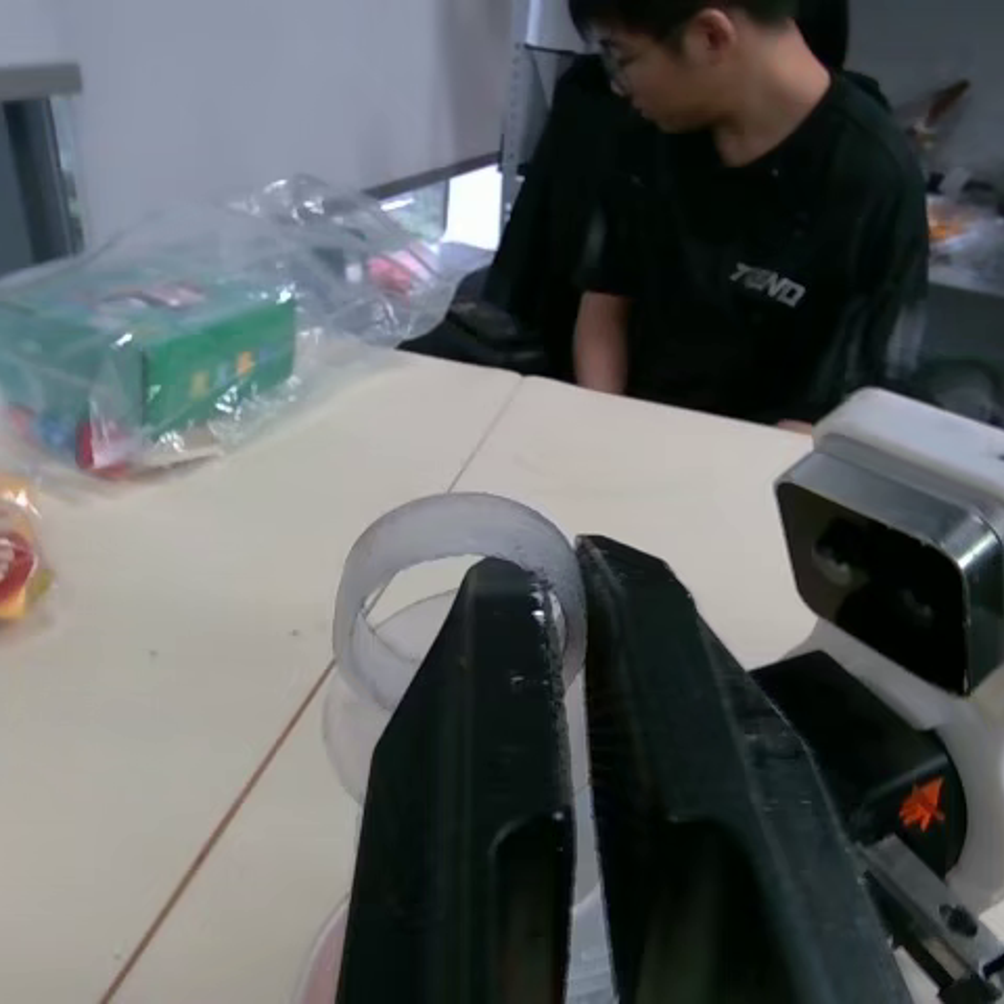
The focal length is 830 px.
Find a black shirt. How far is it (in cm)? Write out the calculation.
Position in the image: (772, 272)
Endpoints: (625, 296), (926, 222)
Apparent span = sqrt((926 - 625)**2 + (296 - 222)**2) = 310 px
Actual span ~ 31.9 cm
Depth = focal length * actual span / apparent span = 830 * 31.9 / 310 = 85.4 cm
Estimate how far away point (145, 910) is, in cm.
28.2
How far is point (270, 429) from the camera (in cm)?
58.6
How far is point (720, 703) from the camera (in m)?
0.068
